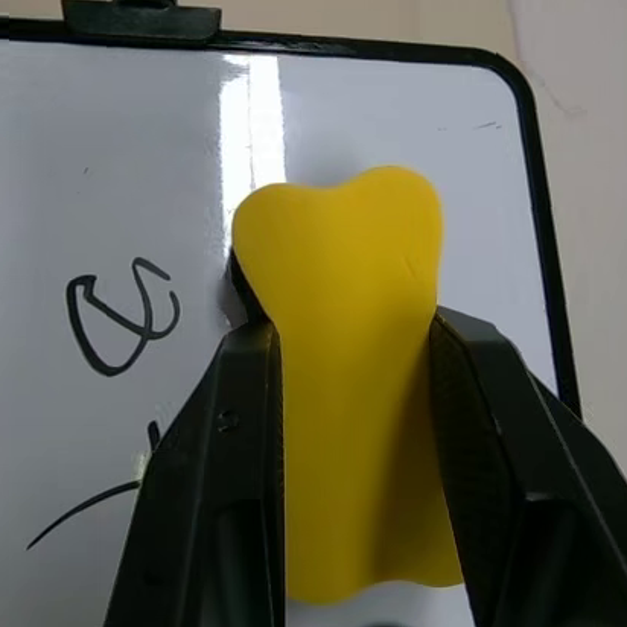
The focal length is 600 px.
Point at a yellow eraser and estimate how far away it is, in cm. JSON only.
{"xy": [347, 373], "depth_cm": 9.6}
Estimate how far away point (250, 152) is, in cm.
12.3
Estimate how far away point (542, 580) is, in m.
0.07
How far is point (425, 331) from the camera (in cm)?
9.8
